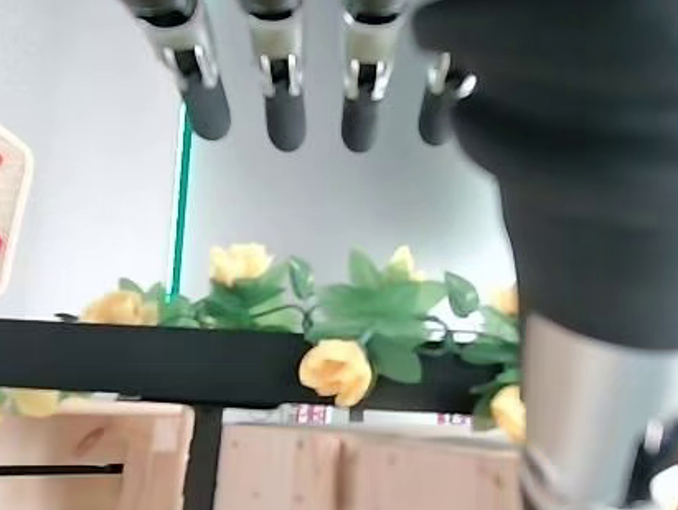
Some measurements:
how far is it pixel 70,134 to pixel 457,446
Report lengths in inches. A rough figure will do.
55
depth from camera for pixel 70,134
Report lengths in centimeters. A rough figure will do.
132
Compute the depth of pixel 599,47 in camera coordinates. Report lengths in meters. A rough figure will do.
0.05
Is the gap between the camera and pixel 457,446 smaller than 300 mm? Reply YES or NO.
YES.
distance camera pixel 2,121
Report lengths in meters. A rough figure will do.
1.14
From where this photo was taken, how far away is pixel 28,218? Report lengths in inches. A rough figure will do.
45
